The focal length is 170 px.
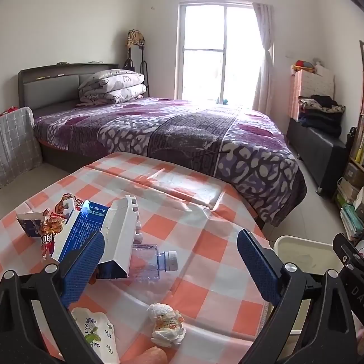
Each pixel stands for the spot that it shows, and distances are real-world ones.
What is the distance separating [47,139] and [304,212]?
1.728 meters

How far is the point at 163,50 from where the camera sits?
214.3 centimetres

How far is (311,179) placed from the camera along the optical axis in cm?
108.3

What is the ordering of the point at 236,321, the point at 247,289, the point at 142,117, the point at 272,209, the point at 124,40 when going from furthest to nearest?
1. the point at 124,40
2. the point at 142,117
3. the point at 272,209
4. the point at 247,289
5. the point at 236,321

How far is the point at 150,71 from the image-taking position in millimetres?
2395

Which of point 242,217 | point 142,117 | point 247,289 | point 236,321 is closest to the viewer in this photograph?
point 236,321

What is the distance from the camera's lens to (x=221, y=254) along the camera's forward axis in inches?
12.09

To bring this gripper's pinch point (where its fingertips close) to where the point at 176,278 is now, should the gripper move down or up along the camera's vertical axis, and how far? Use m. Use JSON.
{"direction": "down", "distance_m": 0.125}

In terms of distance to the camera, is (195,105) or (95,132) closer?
(95,132)

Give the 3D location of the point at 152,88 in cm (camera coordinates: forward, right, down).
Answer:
(254.6, -46.1, -155.8)

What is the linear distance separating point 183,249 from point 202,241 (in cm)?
4.3

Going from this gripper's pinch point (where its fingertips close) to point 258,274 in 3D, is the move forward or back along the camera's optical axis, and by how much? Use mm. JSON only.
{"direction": "back", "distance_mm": 51}

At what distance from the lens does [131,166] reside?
1.865 feet

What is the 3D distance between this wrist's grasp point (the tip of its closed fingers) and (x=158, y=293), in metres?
0.177

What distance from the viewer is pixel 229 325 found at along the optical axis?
18.6 centimetres

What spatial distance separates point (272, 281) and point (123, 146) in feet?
2.255

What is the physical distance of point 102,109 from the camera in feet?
3.949

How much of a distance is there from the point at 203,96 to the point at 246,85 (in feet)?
2.337

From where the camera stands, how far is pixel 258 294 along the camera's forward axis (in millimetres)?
231

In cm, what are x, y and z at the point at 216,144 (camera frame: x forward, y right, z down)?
(54.5, 11.4, -12.2)

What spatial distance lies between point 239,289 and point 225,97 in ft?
8.561

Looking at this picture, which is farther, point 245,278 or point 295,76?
point 295,76

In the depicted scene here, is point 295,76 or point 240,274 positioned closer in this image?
point 240,274

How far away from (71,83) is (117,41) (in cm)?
112.1

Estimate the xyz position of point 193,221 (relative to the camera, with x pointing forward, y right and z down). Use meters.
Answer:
(0.372, 0.027, 0.086)

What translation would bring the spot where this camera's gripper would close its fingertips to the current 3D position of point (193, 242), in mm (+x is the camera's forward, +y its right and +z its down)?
(194, 32, 81)

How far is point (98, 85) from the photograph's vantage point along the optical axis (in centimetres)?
139.8
